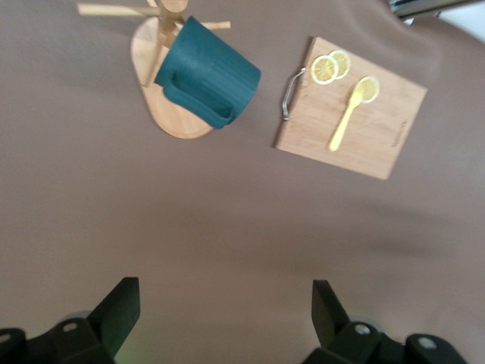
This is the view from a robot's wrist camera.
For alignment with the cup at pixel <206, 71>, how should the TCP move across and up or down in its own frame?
left 2.2 centimetres, up 14.9 centimetres

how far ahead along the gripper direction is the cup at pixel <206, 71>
9.4 centimetres

